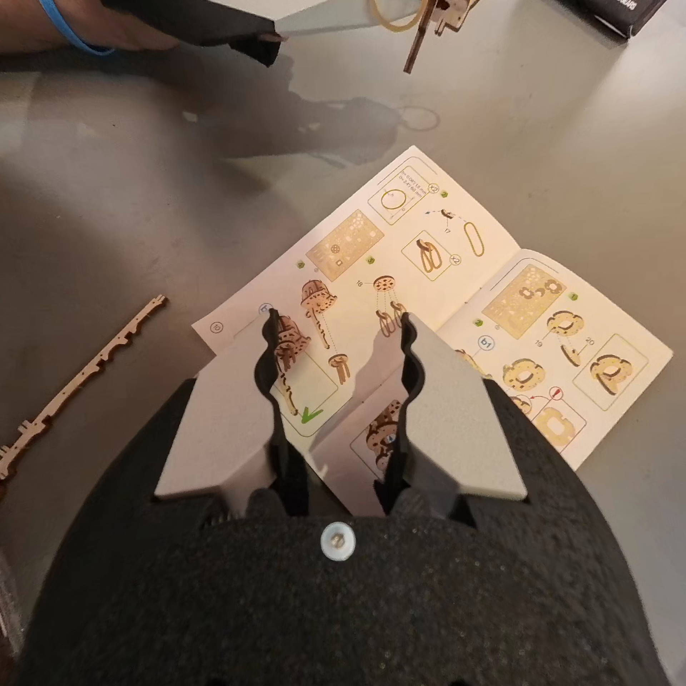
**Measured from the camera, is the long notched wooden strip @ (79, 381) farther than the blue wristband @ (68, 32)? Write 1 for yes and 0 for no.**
0

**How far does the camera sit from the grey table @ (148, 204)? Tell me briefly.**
The depth is 17.0 cm.

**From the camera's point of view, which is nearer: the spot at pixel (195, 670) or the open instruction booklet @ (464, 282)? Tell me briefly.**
The spot at pixel (195, 670) is nearer.

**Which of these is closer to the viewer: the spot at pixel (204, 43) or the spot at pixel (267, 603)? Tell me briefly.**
The spot at pixel (267, 603), I think.

